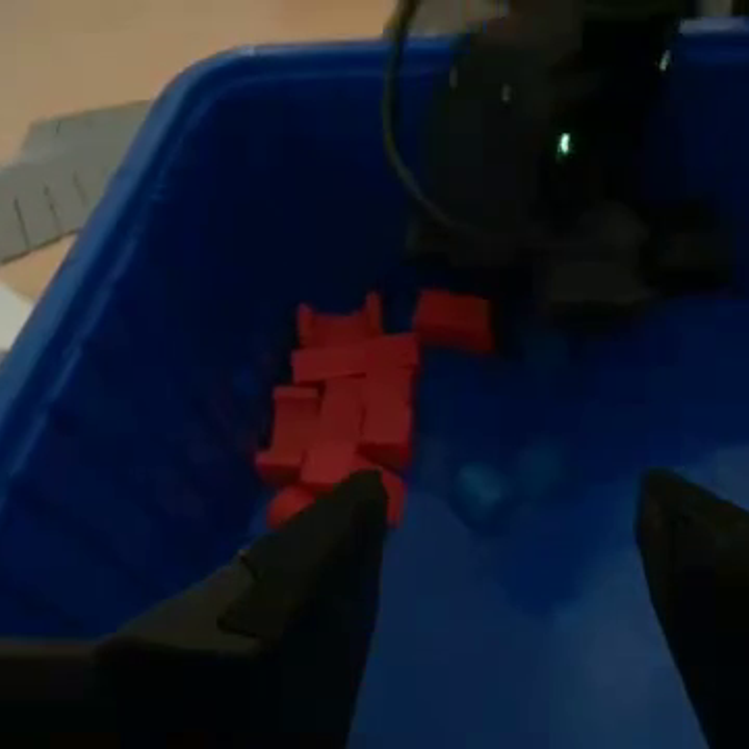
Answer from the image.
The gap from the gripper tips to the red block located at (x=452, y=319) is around 0.37 m.
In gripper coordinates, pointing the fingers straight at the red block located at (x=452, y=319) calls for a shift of 0.01 m to the left and 0.07 m down.
